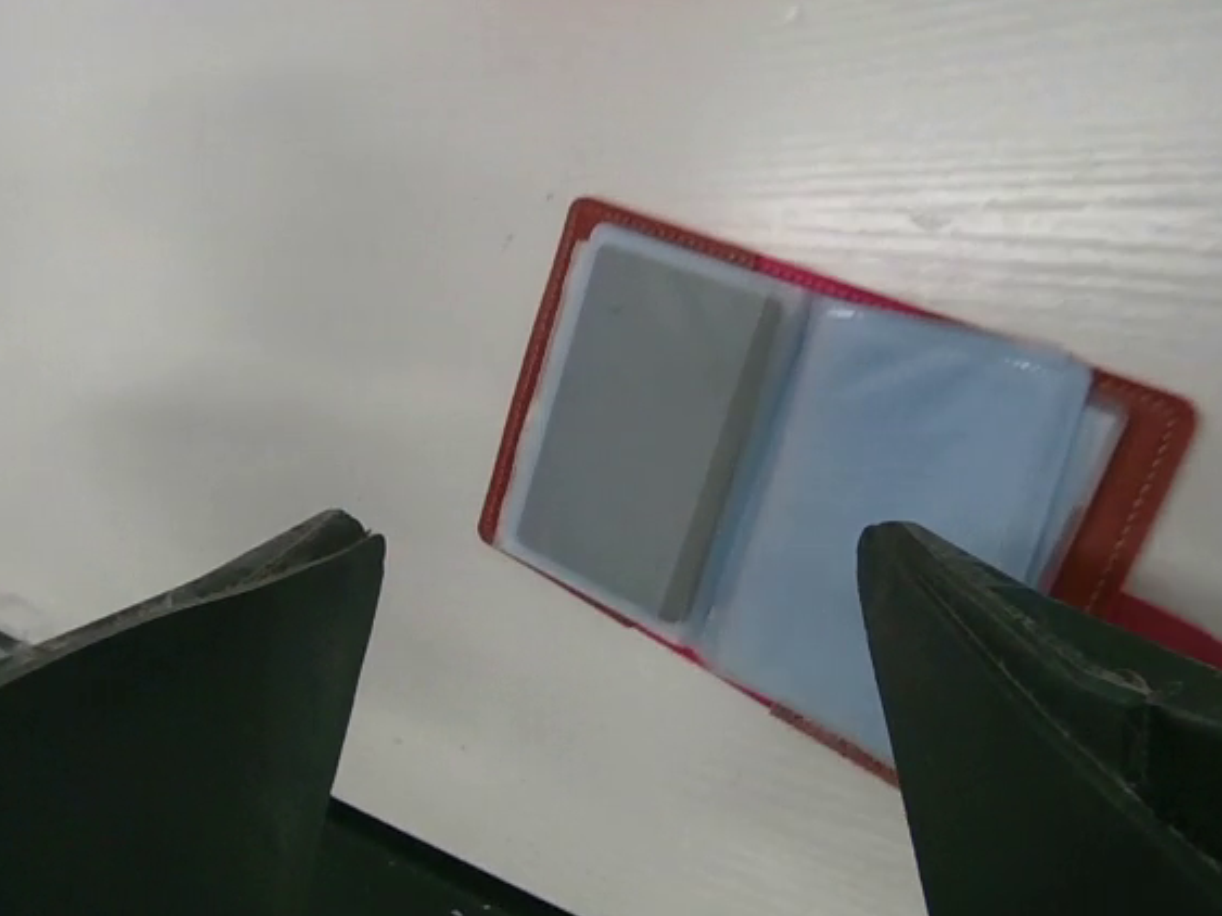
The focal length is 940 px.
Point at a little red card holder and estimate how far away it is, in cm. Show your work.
Position in the image: (756, 411)
Edges: (760, 697), (889, 299)
Apparent size = √((889 - 760)² + (697 - 299)²) = 418 px
Physical size ≈ 9.9 cm
Distance from the camera = focal length · physical size / apparent size = 940 · 9.9 / 418 = 22.3 cm
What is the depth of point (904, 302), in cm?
21.0
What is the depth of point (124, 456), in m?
0.383
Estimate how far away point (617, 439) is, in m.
0.244
